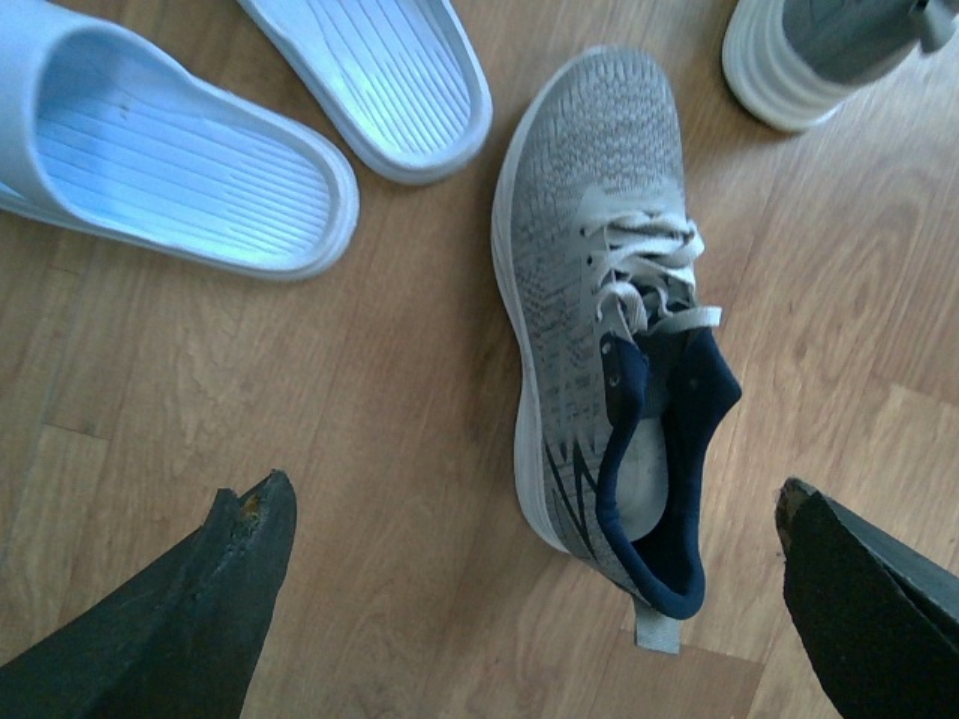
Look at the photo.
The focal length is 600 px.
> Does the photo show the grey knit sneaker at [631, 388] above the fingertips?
Yes.
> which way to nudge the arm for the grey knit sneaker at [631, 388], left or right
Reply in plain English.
To line up with the grey knit sneaker at [631, 388], the gripper must shift right.
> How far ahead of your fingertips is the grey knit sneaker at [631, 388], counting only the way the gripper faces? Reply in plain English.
Ignoring sideways offset, the grey knit sneaker at [631, 388] is ahead of the fingertips along the gripper's axis by 11.8 cm.
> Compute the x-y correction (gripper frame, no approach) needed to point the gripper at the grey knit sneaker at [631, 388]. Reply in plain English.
The sideways and vertical offset from the gripper's axis to the grey knit sneaker at [631, 388] is 5.0 cm right and 5.3 cm down.
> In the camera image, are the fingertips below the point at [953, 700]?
No.
